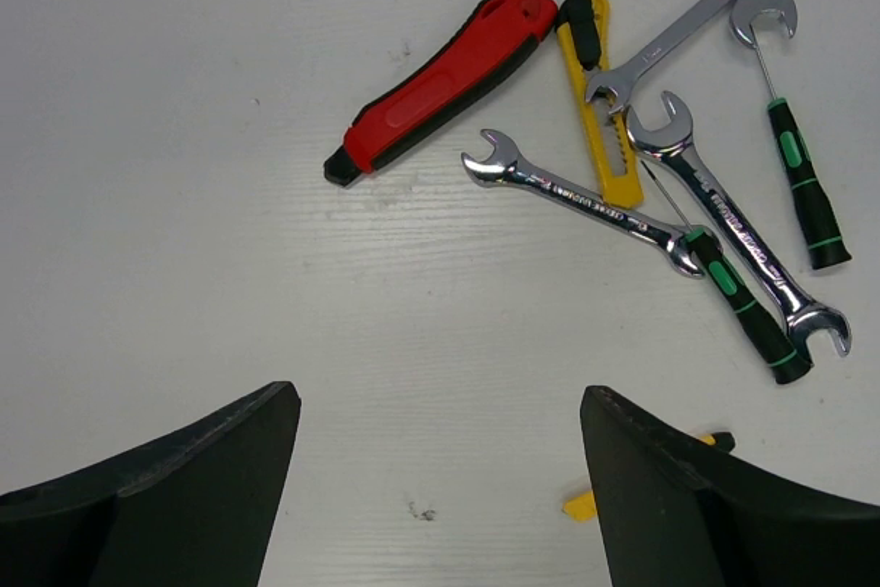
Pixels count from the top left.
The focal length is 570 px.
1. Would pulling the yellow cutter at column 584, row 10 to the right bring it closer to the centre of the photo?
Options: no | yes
no
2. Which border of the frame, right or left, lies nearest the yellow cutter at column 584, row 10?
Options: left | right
right
